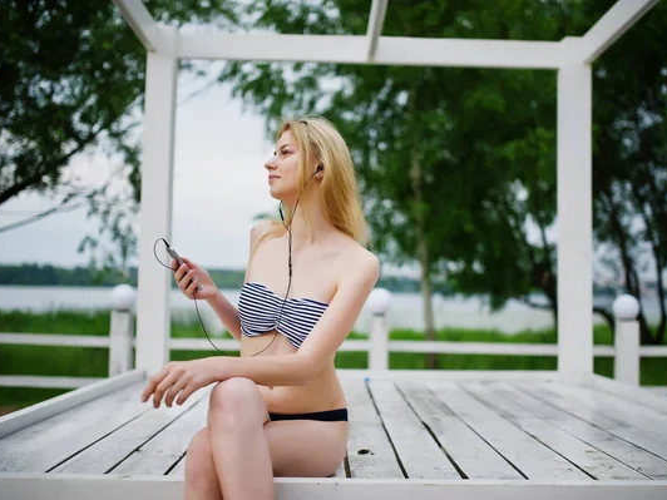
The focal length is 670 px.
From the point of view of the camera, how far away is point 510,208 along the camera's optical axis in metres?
7.82

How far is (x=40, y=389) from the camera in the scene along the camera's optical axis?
6281 millimetres

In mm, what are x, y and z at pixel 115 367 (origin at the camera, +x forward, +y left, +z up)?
(4912, 1579, -856)

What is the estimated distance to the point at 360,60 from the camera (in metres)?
4.38

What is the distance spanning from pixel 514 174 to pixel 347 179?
226 inches

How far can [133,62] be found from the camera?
569 centimetres

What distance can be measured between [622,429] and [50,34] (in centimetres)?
422

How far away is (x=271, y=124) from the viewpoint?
7674mm

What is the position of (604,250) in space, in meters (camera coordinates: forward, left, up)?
(7.13, -2.91, 0.00)

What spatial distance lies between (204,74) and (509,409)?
5089 mm

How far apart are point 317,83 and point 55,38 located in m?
3.67

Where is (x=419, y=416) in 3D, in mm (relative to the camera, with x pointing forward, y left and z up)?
(3253, -418, -811)

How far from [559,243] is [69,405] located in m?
3.21

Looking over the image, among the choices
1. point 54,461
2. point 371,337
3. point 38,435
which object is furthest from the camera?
point 371,337

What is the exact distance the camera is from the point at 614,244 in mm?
7048

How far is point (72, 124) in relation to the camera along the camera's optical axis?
5467 mm

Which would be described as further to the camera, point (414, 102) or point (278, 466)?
point (414, 102)

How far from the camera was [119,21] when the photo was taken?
5.11 m

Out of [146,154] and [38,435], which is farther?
[146,154]

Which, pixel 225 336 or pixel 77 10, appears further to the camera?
pixel 225 336

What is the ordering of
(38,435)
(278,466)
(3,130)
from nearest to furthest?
(278,466)
(38,435)
(3,130)

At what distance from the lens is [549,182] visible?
23.2 ft

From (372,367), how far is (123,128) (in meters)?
3.13
